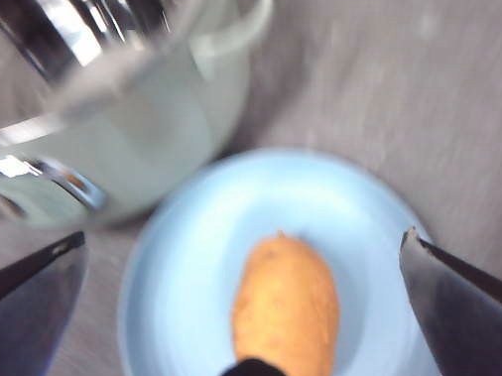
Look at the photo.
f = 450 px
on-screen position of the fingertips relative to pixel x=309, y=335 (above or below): above
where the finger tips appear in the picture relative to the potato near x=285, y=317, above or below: above
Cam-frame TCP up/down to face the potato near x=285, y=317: down
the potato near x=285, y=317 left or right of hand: right
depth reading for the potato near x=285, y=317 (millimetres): 237
